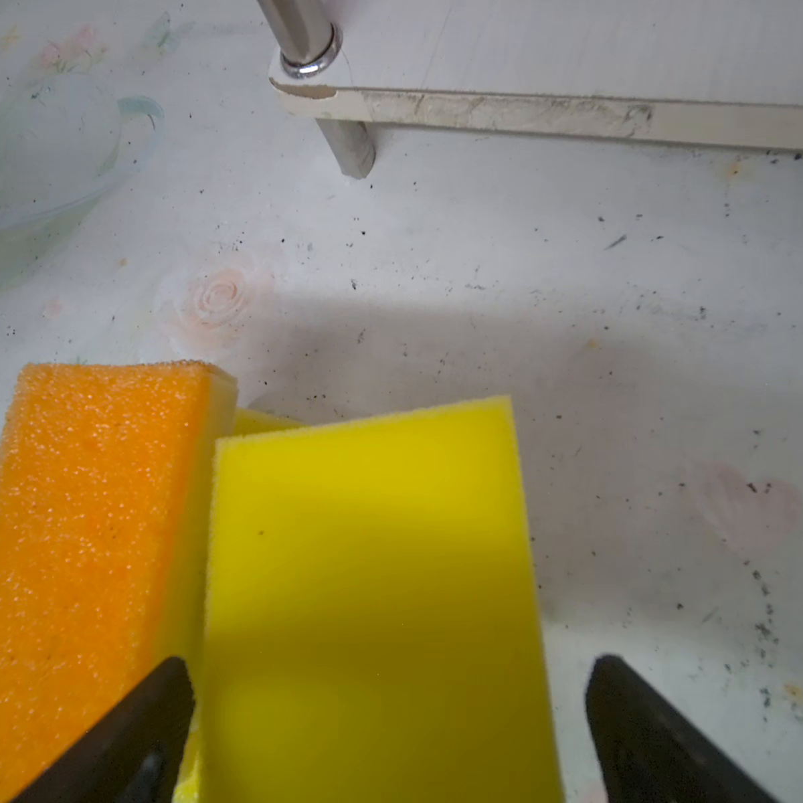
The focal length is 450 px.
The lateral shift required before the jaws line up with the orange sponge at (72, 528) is 9.3cm to the left.
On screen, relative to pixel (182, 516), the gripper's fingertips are lower.
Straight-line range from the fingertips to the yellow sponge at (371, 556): 2.5cm.
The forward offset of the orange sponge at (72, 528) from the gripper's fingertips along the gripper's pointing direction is 4.0cm.
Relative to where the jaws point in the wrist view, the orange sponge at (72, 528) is 0.4cm up.
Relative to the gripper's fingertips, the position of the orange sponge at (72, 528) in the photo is higher.
